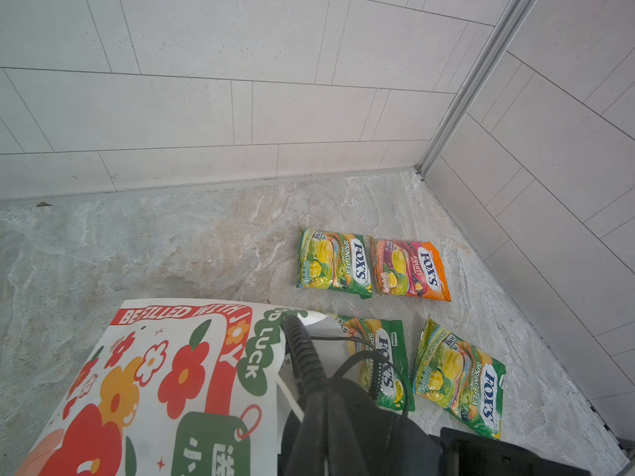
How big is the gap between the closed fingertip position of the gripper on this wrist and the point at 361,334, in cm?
35.4

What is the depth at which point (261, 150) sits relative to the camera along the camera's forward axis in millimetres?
609

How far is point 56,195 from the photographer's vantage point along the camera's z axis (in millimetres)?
516

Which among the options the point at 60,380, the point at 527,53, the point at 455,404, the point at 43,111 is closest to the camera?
the point at 60,380

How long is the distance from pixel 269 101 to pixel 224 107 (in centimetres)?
8.6

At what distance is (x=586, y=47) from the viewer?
481 millimetres

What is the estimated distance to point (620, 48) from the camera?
444 mm

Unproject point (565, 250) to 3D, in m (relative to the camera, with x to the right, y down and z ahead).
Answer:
(0.513, 0.025, 0.534)

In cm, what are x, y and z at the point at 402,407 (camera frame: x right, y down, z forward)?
(13.0, 24.1, 38.7)

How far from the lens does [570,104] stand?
0.508 meters

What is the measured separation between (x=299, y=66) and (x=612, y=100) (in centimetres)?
54.6

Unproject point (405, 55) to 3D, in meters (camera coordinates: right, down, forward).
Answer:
(0.182, -0.350, 0.564)

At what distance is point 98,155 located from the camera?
49.8 centimetres

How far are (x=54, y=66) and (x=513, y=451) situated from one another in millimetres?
646

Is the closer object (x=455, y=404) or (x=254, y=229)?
(x=455, y=404)

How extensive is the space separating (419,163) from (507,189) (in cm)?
27.1

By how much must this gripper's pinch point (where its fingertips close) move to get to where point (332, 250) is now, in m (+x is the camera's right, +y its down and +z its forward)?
(0.028, -0.031, 0.419)

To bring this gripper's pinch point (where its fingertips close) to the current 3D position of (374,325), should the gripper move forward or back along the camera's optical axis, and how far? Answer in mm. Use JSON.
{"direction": "forward", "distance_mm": 356}

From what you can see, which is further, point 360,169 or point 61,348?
point 360,169

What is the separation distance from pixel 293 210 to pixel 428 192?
0.400 meters

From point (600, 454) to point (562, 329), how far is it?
211 millimetres

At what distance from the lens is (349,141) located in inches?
26.81

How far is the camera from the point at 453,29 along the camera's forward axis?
55.8cm

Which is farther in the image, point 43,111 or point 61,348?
point 43,111

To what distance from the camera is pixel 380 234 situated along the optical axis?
2.003ft

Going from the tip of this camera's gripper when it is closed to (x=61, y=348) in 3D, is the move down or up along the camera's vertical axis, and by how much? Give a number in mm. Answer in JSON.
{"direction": "down", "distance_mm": 85}

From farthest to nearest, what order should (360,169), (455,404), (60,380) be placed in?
(360,169) > (455,404) > (60,380)
